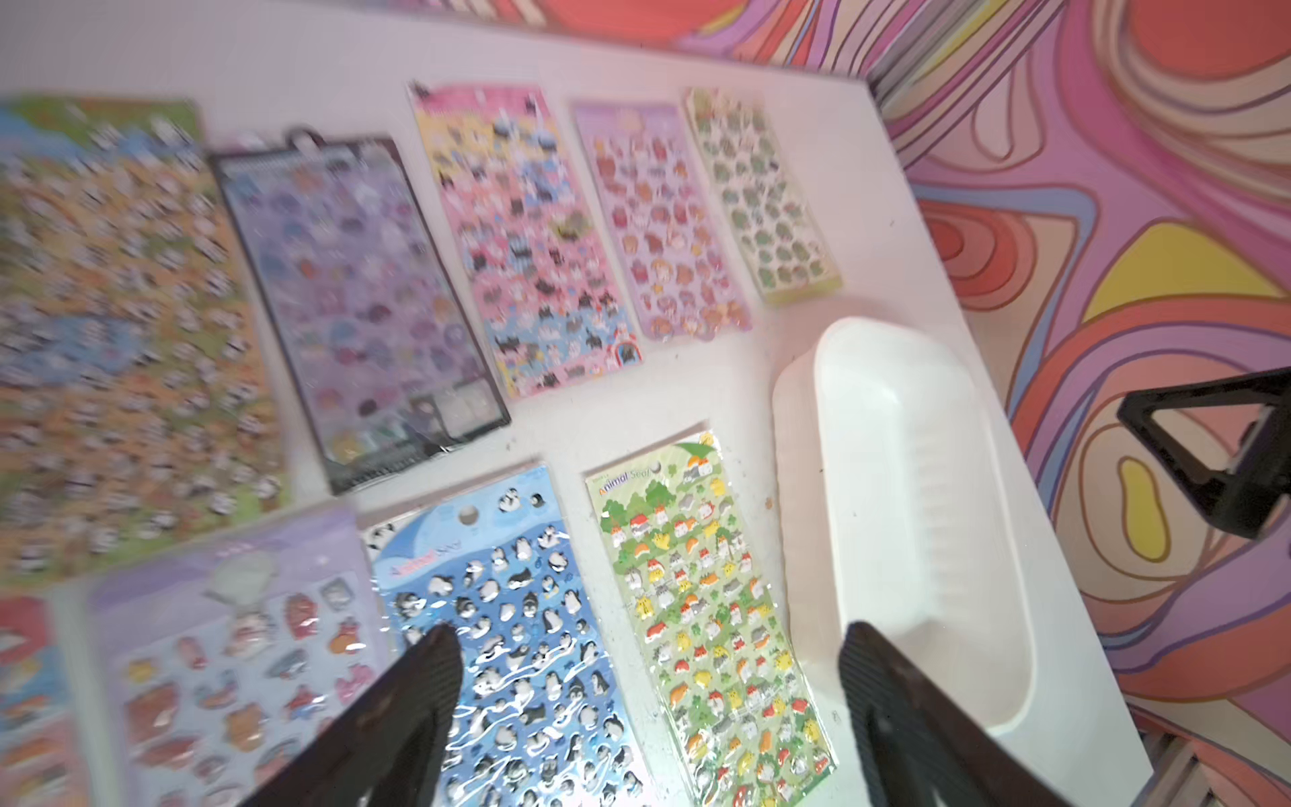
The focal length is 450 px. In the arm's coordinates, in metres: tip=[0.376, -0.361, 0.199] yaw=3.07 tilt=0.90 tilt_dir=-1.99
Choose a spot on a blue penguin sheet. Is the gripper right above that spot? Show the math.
Blue penguin sheet: at (518, 628)
Spot straight below the gripper: (517, 607)
Offset right in the picture: about 0.002 m
Offset up in the picture: about -0.009 m
Picture right, in the arm's axes = (cos(yaw), sin(yaw)) = (cos(3.07), sin(3.07)) = (-0.997, 0.072)
Picture up, in the arm's axes = (-sin(yaw), cos(yaw)) = (-0.072, -0.997)
Move = offset right * picture right + offset up * picture up = 0.002 * (-0.997, 0.072) + (-0.009) * (-0.072, -0.997) = (-0.001, 0.009) m
Goal = tip + move = (0.376, -0.361) + (-0.001, 0.009) = (0.375, -0.352) m
Length of the move = sqrt((-0.001)^2 + 0.009^2) = 0.009 m
Lined up (within 0.02 m)? 0.009 < 0.02, so yes
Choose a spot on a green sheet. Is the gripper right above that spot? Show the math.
Green sheet: at (707, 601)
Spot straight below the gripper: (517, 607)
Offset right in the picture: about 0.117 m
Offset up in the picture: about 0.001 m
Picture right, in the arm's axes = (cos(yaw), sin(yaw)) = (cos(3.07), sin(3.07)) = (-0.997, 0.072)
Picture up, in the arm's axes = (-sin(yaw), cos(yaw)) = (-0.072, -0.997)
Move = offset right * picture right + offset up * picture up = 0.117 * (-0.997, 0.072) + 0.001 * (-0.072, -0.997) = (-0.117, 0.007) m
Goal = tip + move = (0.376, -0.361) + (-0.117, 0.007) = (0.259, -0.354) m
Length of the move = sqrt((-0.117)^2 + 0.007^2) = 0.117 m
Lined up (within 0.02 m)? 0.117 >= 0.02, so no
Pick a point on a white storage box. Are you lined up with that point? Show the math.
White storage box: at (908, 502)
Spot straight below the gripper: (517, 607)
Offset right in the picture: about 0.310 m
Offset up in the picture: about 0.069 m
Picture right, in the arm's axes = (cos(yaw), sin(yaw)) = (cos(3.07), sin(3.07)) = (-0.997, 0.072)
Picture up, in the arm's axes = (-sin(yaw), cos(yaw)) = (-0.072, -0.997)
Move = offset right * picture right + offset up * picture up = 0.310 * (-0.997, 0.072) + 0.069 * (-0.072, -0.997) = (-0.314, -0.046) m
Goal = tip + move = (0.376, -0.361) + (-0.314, -0.046) = (0.062, -0.407) m
Length of the move = sqrt((-0.314)^2 + (-0.046)^2) = 0.317 m
Lined up (within 0.02 m)? 0.317 >= 0.02, so no
